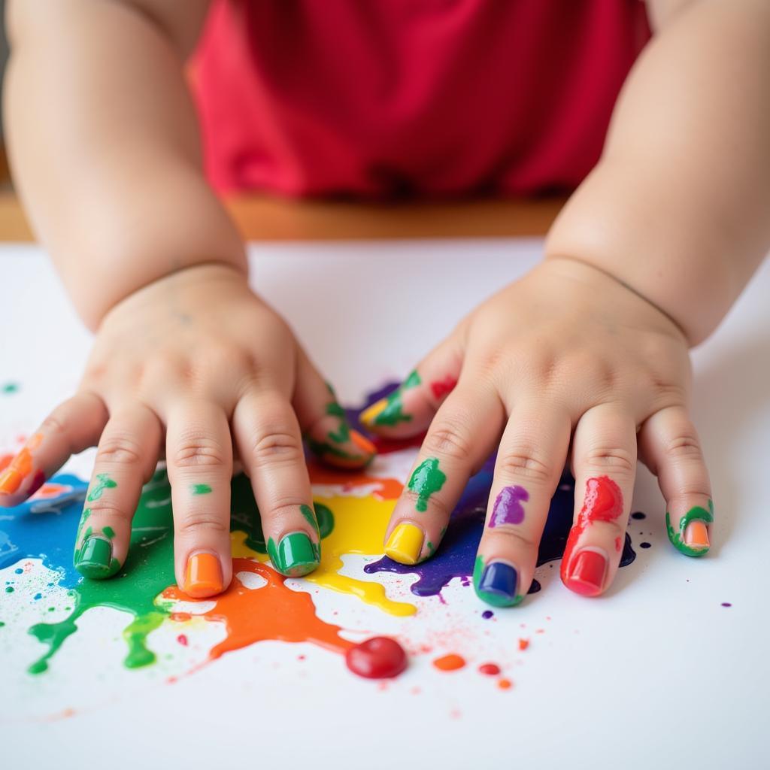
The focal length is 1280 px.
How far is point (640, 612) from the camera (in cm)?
25.1
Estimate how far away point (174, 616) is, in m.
0.253
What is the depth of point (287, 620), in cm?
25.3
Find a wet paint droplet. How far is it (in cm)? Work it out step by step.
Position in the image: (377, 659)
Opposite edges: (345, 659), (406, 656)
Apparent size = sqrt((406 - 345)^2 + (659 - 656)^2) = 61 px
Physical size ≈ 1.1 cm
Depth = focal length * physical size / apparent size = 1280 * 1.1 / 61 = 23.1 cm
